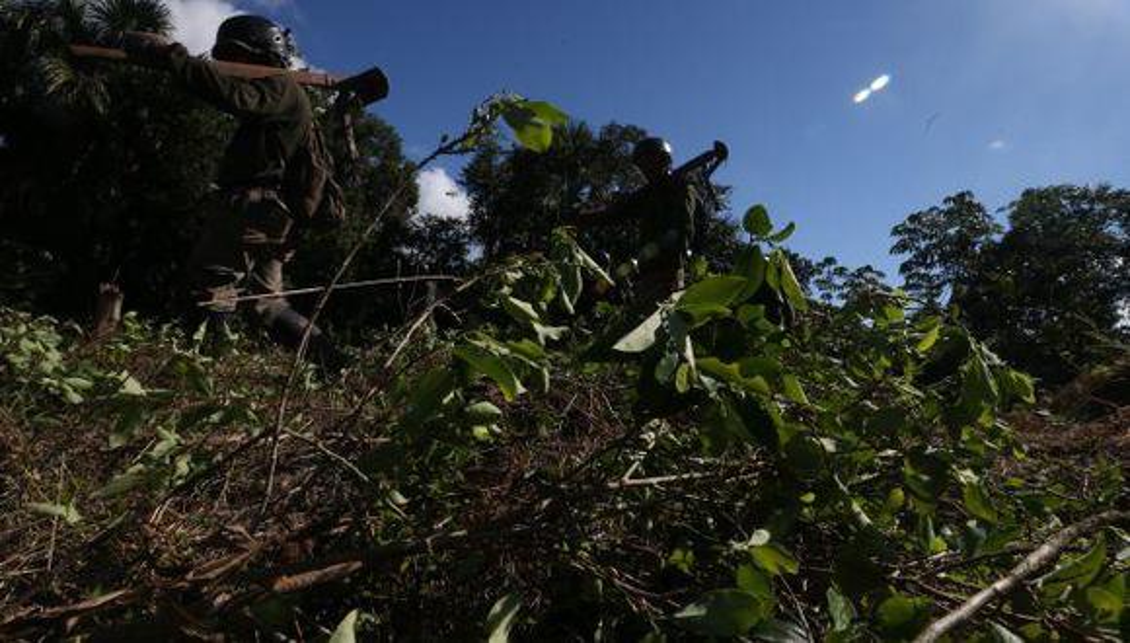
depth to the silhouetted soldier @ x=246, y=172: 12 ft
